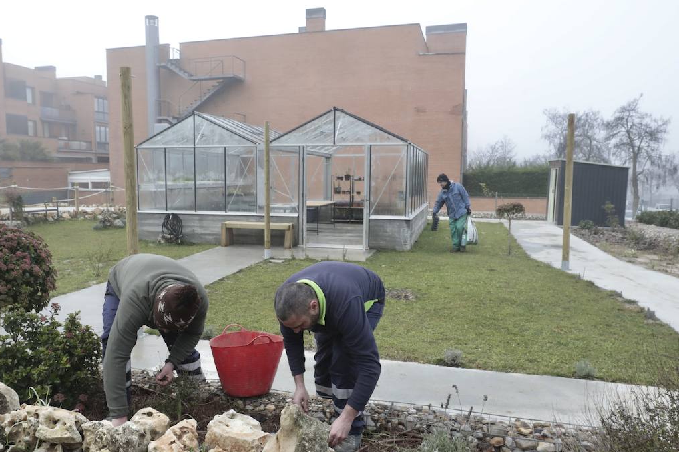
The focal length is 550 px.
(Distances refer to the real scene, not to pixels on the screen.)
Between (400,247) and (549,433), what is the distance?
9.87 metres

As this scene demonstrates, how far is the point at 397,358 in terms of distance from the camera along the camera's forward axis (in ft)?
16.9

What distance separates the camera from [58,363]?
355 cm

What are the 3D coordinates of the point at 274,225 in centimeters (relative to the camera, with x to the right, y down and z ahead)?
(-156, -1, 1298)

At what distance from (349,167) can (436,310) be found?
40.7 feet

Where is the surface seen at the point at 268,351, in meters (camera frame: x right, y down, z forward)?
(-0.49, 0.86, 3.74)

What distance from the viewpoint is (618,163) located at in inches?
1450

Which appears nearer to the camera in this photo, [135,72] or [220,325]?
[220,325]

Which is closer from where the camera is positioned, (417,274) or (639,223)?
(417,274)

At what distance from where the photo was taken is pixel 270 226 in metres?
12.0

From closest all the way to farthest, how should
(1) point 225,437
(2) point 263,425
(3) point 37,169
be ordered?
(1) point 225,437
(2) point 263,425
(3) point 37,169

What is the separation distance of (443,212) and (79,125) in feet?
131

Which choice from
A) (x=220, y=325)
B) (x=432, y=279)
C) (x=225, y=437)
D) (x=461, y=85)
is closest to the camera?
(x=225, y=437)

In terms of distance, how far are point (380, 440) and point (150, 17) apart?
3606 centimetres

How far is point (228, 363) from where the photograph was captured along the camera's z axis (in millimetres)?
3704

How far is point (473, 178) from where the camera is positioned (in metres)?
30.6

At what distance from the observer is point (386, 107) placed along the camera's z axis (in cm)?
3150

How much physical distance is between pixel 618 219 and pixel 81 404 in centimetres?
2182

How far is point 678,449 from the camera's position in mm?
2736

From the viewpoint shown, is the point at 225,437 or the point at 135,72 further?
the point at 135,72

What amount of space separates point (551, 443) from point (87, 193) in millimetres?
34290

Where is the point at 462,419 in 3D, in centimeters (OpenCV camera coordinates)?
(79, 126, 363)

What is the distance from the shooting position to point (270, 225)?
12.0 m
